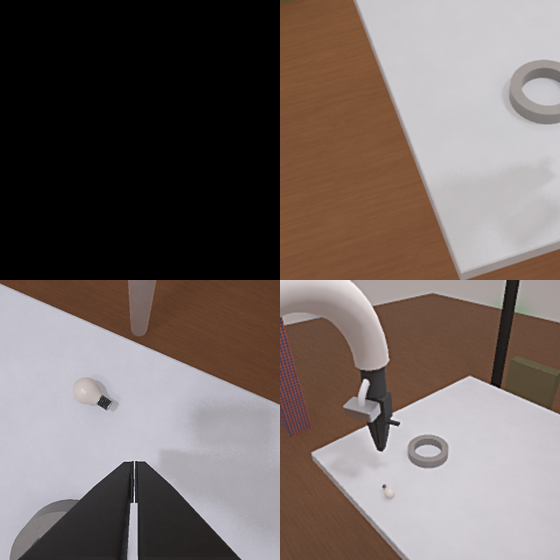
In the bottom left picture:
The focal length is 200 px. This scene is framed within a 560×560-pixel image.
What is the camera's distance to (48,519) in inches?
7.86

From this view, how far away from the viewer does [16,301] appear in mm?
198

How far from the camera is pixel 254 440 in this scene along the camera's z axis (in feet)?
0.72

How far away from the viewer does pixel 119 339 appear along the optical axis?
0.673ft

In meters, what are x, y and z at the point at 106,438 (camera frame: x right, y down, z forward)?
(-0.036, 0.020, 0.216)

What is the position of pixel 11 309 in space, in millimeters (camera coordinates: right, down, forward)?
(-131, -111, 199)

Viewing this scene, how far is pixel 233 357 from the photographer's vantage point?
3.690ft

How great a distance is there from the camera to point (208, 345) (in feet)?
3.65

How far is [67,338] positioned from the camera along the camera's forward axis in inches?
8.01

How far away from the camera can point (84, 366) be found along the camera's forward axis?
0.21m

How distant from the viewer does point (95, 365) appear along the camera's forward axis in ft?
0.68
